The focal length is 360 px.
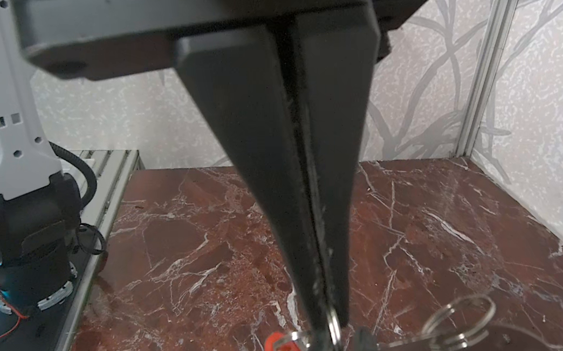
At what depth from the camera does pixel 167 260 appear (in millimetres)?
522

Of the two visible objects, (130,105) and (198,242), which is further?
(130,105)

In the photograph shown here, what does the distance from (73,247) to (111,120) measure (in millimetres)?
278

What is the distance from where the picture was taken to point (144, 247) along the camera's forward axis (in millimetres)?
538

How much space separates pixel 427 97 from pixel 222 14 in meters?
0.793

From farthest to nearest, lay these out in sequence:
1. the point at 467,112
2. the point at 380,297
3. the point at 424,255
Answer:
the point at 467,112, the point at 424,255, the point at 380,297

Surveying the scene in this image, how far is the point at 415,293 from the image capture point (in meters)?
0.480

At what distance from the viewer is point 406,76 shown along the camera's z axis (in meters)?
0.746

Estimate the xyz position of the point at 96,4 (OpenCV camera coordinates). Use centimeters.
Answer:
(-3.4, -3.1, 7.2)

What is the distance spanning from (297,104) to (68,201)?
38.3 cm

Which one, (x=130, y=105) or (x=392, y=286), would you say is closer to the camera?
(x=392, y=286)

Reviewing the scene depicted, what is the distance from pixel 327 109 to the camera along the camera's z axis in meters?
0.083

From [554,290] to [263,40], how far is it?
59.6 centimetres

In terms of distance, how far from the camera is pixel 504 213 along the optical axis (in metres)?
0.625

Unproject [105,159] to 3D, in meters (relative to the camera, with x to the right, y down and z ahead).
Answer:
(-0.311, -0.032, 0.725)

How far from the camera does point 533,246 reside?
55.9 centimetres

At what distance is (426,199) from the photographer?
653 mm

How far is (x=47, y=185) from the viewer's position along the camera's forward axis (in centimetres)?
38.7

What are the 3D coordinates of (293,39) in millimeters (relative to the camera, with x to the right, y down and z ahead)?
(3, -28, 78)

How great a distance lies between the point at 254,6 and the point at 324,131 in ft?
0.098

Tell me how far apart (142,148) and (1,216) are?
39.7 centimetres

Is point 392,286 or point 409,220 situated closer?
point 392,286

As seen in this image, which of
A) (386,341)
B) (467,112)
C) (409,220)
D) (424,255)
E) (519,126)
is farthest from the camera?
(467,112)
